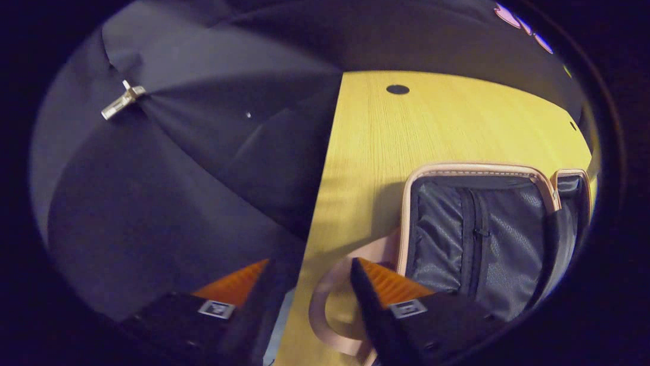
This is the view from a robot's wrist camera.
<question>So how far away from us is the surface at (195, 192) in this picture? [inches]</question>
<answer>approx. 11.3 in</answer>
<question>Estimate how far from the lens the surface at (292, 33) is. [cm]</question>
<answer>approx. 28.0 cm</answer>
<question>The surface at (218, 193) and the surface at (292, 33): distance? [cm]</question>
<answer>approx. 41.0 cm</answer>
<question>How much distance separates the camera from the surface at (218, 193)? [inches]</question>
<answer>approx. 12.7 in</answer>
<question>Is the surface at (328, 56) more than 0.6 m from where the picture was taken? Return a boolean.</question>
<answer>false</answer>
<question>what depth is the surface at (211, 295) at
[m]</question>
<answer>approx. 0.070 m</answer>
